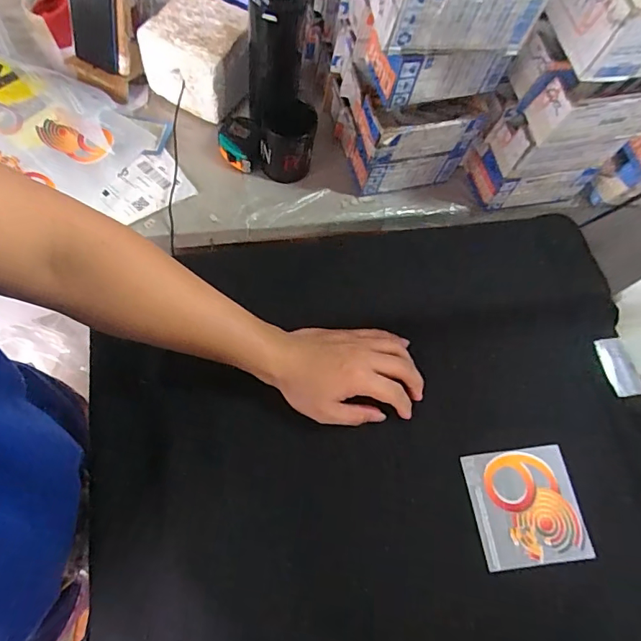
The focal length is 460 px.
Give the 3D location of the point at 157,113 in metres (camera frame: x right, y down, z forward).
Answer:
(-0.294, -0.370, 0.799)

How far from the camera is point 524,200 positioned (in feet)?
2.591

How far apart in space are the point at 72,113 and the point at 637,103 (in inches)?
30.20

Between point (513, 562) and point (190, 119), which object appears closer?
point (513, 562)

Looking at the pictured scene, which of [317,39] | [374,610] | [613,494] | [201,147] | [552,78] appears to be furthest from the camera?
[317,39]

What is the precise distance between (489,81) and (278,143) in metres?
0.294

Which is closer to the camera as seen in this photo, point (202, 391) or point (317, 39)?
point (202, 391)

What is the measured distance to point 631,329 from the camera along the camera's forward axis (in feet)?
2.344

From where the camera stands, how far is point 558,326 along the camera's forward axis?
56.9 cm

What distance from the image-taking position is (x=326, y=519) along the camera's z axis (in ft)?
1.560

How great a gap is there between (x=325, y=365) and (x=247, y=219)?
1.227 ft

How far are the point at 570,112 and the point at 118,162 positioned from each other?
2.077 feet

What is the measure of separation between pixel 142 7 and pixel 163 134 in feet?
1.181

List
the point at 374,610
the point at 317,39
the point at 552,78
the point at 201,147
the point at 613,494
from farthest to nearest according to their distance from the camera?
the point at 317,39 > the point at 201,147 > the point at 552,78 > the point at 613,494 > the point at 374,610

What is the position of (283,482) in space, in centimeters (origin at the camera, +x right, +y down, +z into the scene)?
(-4.2, 17.3, 48.6)

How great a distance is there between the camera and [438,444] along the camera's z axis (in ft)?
1.608

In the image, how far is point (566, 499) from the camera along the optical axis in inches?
19.15

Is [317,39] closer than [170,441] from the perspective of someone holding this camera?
No

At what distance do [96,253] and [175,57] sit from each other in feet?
1.711

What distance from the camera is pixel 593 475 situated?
0.519 m

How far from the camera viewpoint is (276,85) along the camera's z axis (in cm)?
83.7

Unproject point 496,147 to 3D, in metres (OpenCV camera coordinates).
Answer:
(0.260, -0.260, 0.729)

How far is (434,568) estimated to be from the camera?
457mm
